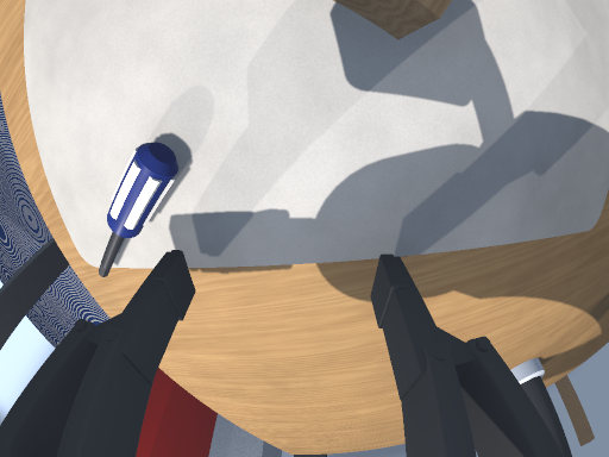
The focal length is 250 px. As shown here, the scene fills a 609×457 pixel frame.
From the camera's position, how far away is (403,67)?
66 mm

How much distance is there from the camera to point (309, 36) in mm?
62

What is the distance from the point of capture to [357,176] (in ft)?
0.28

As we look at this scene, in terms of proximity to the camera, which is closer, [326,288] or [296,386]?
[326,288]

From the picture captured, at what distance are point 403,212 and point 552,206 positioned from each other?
92 mm

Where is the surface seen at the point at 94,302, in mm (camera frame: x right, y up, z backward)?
(-1547, -548, -1342)

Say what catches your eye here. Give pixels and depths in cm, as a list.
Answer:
- screwdriver (138, 195): 7.3 cm

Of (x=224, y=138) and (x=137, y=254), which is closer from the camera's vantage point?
(x=224, y=138)

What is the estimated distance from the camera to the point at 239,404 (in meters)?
0.21

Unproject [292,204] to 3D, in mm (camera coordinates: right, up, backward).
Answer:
(-5, 9, -92)

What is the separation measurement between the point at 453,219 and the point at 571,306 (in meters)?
0.21

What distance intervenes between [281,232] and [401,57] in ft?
0.26

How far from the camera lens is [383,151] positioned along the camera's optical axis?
8.1 cm

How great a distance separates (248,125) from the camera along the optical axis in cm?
7.8

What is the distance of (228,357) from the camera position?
15.4 cm

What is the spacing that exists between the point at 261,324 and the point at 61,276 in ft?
7.07

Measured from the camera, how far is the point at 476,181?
0.08 meters
